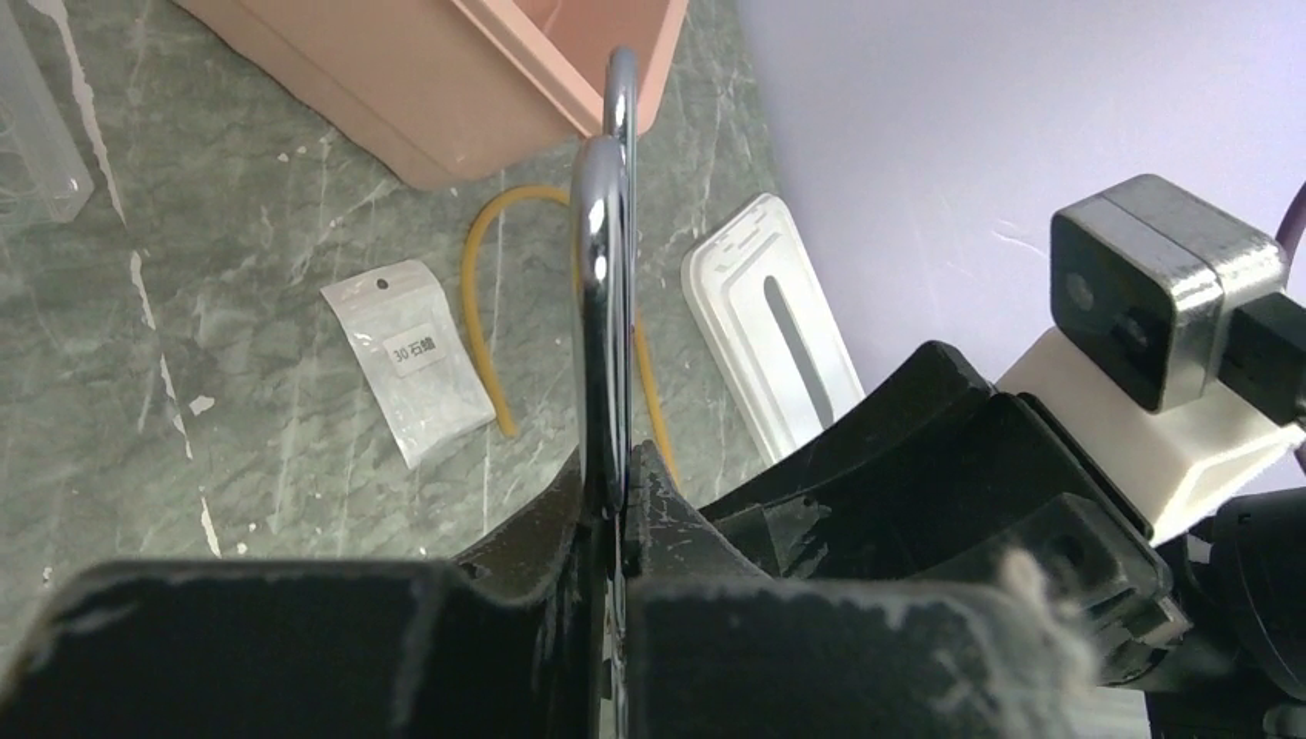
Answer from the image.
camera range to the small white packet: 32.7 cm
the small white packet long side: 9.4 cm
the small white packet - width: 5.2 cm
